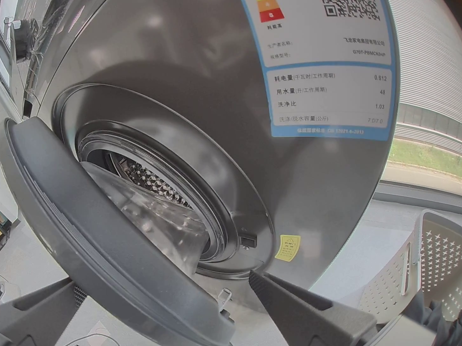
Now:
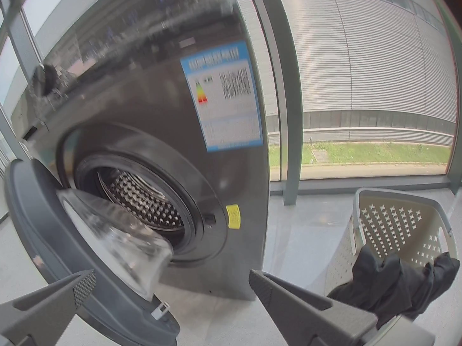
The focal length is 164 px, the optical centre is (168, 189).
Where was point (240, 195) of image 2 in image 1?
[308, 221]
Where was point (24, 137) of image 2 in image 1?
[24, 114]
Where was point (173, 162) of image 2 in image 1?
[201, 151]
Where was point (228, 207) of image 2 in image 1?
[284, 237]
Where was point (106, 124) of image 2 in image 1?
[91, 86]
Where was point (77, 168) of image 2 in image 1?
[77, 149]
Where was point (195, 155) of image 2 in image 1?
[245, 142]
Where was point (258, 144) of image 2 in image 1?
[380, 137]
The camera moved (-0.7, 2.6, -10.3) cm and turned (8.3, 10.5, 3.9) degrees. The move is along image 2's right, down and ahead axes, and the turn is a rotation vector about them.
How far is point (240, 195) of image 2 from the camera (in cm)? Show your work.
Same point in image 1: (308, 221)
Lens distortion: too large to triangulate
Depth by eye: about 22.1 cm
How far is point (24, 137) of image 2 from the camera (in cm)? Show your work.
Same point in image 1: (24, 114)
Lens distortion: too large to triangulate
Depth by eye: about 34.8 cm
